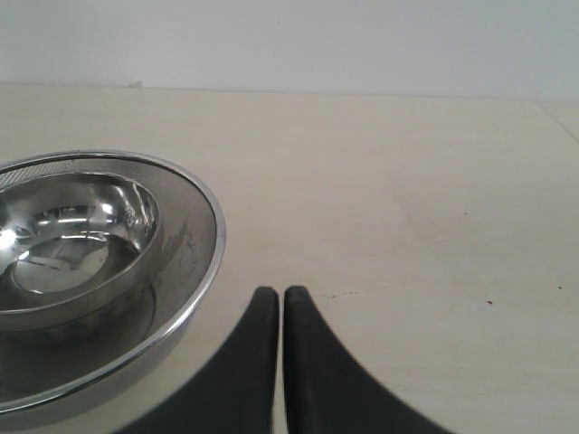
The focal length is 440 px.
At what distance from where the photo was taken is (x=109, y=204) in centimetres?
34.3

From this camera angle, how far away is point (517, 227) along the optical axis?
1.308 ft

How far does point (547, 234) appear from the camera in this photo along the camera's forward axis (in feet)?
1.287

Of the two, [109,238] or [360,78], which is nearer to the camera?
[109,238]

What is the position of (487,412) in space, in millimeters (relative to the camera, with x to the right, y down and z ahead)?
(114, 124, 257)

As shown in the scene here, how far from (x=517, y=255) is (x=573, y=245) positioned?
54 millimetres

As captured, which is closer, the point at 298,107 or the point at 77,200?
the point at 77,200

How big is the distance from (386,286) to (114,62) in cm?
50.9

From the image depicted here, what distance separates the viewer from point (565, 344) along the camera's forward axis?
0.297 m

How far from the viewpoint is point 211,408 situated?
6.4cm

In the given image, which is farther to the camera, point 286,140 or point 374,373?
point 286,140

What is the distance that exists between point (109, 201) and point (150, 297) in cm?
8.4

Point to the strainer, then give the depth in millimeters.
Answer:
(194, 262), 296 millimeters

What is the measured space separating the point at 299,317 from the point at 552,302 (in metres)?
0.302

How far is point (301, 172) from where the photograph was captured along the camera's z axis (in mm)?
471

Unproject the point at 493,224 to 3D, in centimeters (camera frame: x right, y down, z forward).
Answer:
(18.4, 2.5, 40.2)

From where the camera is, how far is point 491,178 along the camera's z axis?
1.532 feet

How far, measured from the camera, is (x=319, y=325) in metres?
0.095
